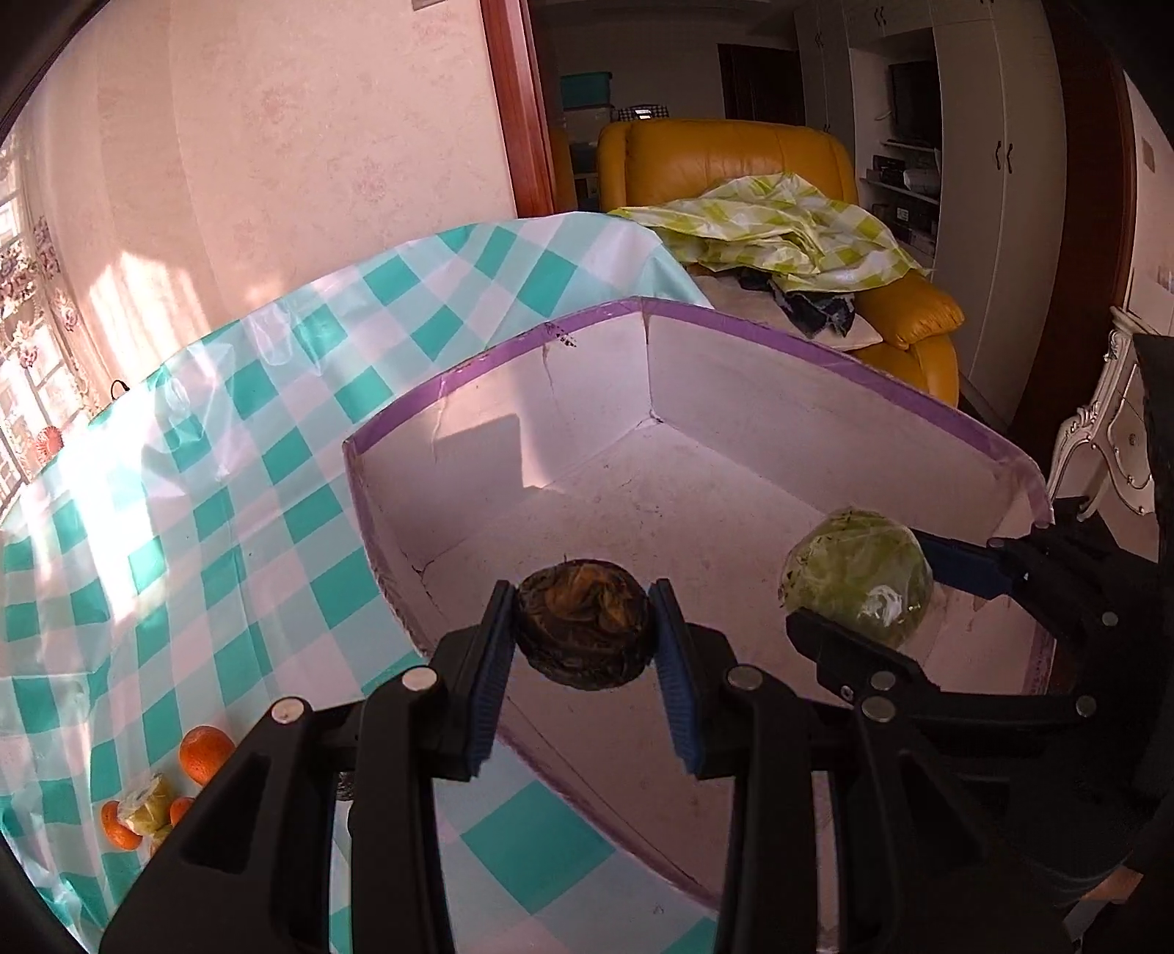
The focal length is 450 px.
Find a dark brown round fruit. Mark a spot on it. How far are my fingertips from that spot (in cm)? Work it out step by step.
Where the fingertips would meet: at (584, 600), depth ~ 13.1 cm
Dark brown round fruit: at (585, 631), depth ~ 10.3 cm
Forward = object depth - fingertip depth = 10.3 - 13.1 = -2.8 cm
Right of the fingertips ~ 0.0 cm
Down from the fingertips ~ 0.0 cm
Total distance = sqrt(forward**2 + right**2 + down**2) = sqrt((-2.8)**2 + 0.0**2 + 0.0**2) = 2.8 cm
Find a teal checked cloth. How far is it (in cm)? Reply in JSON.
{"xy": [221, 455], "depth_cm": 40.9}
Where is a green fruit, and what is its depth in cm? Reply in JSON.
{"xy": [855, 576], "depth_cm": 12.8}
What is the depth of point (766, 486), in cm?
32.1
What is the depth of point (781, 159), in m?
0.981
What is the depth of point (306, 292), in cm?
44.6
